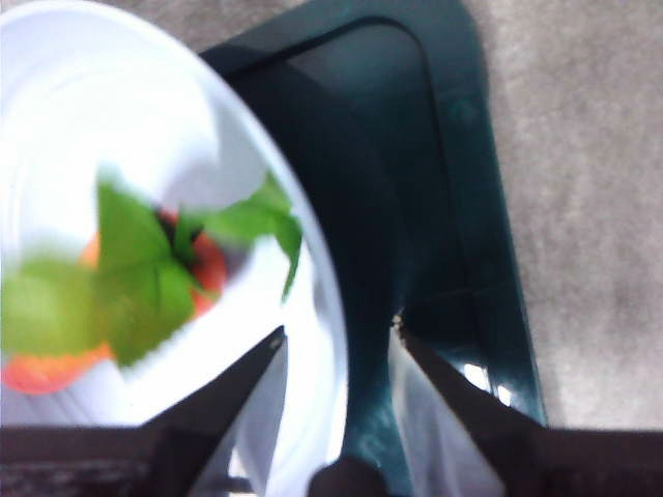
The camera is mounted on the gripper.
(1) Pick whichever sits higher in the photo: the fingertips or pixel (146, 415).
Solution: the fingertips
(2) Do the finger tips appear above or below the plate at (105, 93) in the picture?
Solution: below
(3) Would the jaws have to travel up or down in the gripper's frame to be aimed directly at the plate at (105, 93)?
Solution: up
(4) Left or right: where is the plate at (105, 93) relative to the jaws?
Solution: left
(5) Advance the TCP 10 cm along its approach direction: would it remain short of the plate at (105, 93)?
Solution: no
